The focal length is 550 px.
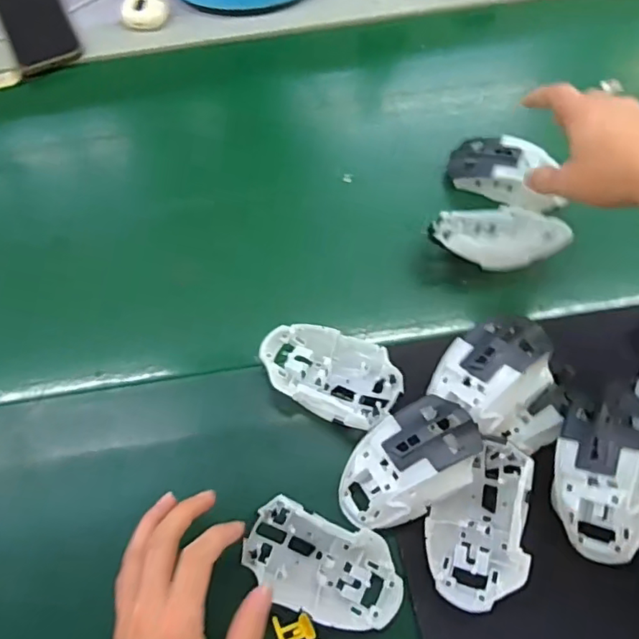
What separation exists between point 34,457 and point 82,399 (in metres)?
0.061

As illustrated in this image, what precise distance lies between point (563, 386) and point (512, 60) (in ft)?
1.743

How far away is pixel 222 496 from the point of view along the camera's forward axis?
483 mm

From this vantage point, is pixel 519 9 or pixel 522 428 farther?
pixel 519 9

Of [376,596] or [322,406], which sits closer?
[376,596]

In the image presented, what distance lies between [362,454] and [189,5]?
1.804ft

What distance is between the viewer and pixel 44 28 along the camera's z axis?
2.206 ft

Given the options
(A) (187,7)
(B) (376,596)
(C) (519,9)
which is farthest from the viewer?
(C) (519,9)

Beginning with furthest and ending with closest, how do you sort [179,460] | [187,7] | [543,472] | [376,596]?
[187,7]
[179,460]
[543,472]
[376,596]

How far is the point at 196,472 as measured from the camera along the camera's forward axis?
18.99 inches

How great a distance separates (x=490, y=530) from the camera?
407mm

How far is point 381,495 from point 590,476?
14.3 centimetres

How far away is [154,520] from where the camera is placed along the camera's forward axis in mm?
356

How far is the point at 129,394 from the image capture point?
462mm

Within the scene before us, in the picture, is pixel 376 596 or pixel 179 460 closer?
pixel 376 596

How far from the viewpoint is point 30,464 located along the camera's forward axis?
43.4cm

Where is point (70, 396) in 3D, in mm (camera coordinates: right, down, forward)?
(-215, 67, 451)

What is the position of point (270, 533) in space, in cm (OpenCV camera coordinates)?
(-3.7, 15.8, 39.5)

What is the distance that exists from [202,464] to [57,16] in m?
0.593

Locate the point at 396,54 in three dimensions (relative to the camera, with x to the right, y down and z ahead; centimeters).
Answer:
(9.9, -35.0, 75.2)

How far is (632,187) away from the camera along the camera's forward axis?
0.366m

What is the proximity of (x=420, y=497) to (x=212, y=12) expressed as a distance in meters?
0.582

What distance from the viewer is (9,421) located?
17.01 inches
